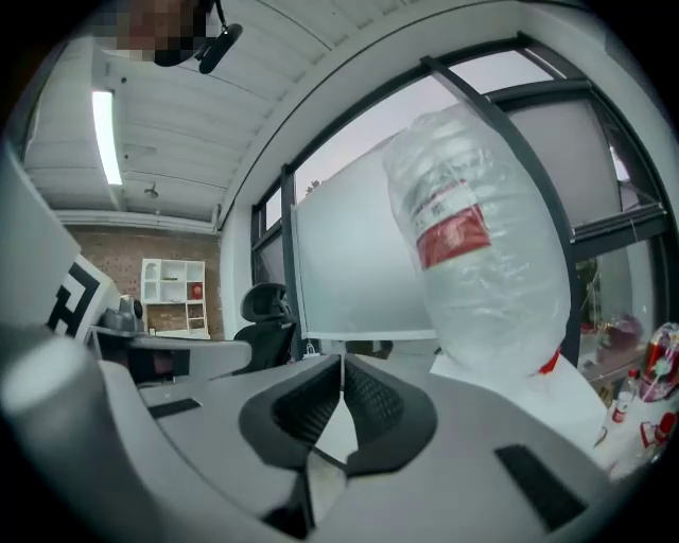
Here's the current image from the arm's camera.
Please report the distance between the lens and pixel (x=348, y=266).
Estimated at 105.8 cm.
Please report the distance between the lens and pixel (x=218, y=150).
Estimated at 130.1 cm.
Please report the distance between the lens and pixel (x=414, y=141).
Estimated at 20.8 cm.
